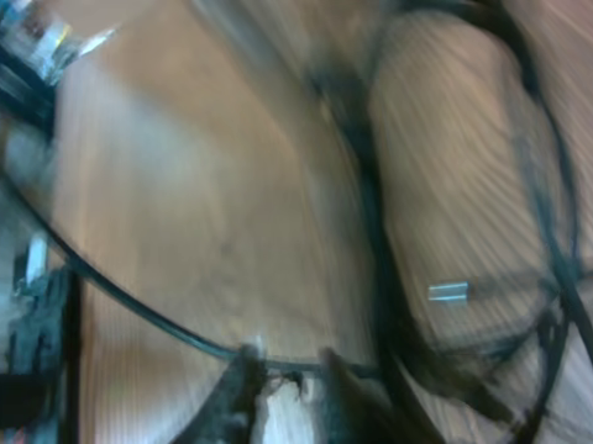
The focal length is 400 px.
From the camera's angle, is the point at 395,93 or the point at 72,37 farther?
the point at 72,37

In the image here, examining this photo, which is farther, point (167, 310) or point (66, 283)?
point (66, 283)

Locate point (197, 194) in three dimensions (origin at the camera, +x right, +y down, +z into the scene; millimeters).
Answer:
(-113, -32, 455)

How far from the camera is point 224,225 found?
0.42 metres

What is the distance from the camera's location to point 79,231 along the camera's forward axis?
20.32 inches

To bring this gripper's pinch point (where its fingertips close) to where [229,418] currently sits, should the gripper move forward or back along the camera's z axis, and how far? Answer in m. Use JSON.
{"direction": "back", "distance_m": 0.033}

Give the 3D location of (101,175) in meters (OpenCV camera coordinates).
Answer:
(-0.263, -0.063, 0.539)

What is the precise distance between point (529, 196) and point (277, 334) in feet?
0.77

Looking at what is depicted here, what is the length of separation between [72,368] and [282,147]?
0.33m

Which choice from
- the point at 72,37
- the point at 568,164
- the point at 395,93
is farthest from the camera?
the point at 72,37

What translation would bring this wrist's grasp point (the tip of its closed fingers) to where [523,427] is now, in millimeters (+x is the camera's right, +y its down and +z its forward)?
(149, 100, 166)

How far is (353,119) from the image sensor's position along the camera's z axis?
405 millimetres

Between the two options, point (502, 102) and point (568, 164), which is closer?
point (568, 164)

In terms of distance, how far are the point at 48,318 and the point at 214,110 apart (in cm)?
30.6

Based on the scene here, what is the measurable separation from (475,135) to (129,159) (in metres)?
0.42

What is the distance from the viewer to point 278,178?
41.7cm

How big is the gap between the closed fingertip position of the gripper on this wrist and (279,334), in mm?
267

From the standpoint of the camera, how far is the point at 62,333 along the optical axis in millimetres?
428

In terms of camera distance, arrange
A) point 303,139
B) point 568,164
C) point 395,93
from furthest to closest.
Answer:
point 303,139
point 395,93
point 568,164

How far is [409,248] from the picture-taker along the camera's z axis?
13.18 inches

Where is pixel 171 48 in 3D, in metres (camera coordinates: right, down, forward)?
(-0.183, -0.254, 0.582)

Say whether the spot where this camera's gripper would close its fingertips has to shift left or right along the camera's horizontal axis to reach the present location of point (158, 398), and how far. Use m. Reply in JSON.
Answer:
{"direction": "left", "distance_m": 0.131}

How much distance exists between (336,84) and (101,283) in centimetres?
35.0

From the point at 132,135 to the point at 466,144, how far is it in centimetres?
42.3

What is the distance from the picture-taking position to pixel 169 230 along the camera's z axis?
17.80 inches

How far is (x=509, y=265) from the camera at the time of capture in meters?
0.30

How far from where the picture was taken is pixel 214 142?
0.47 m
